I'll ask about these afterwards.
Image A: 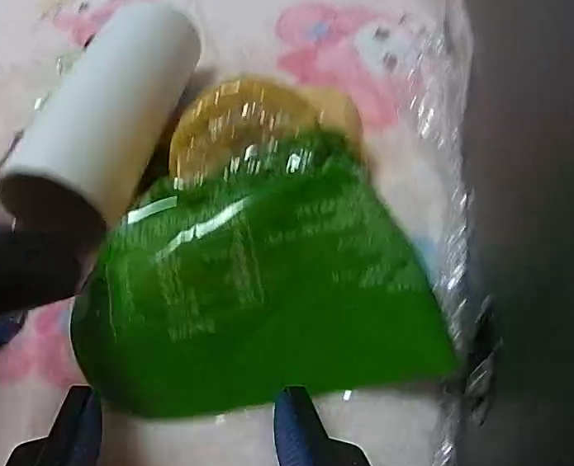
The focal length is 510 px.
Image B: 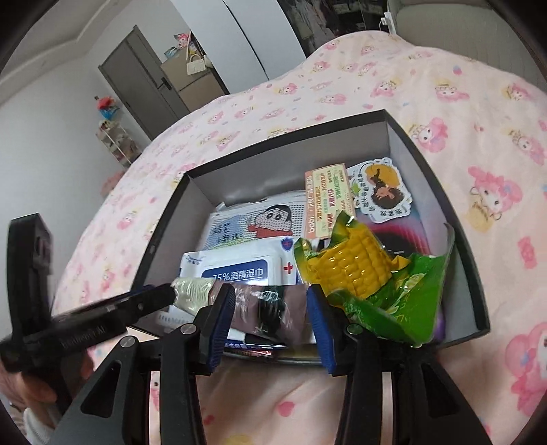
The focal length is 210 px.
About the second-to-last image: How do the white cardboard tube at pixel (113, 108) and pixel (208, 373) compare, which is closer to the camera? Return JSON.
{"value": "pixel (208, 373)"}
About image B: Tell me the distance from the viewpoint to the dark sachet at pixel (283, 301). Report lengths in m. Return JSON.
{"value_m": 0.133}
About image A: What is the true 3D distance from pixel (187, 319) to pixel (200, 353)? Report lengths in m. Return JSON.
{"value_m": 0.009}
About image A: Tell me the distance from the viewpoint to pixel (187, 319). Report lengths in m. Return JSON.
{"value_m": 0.121}
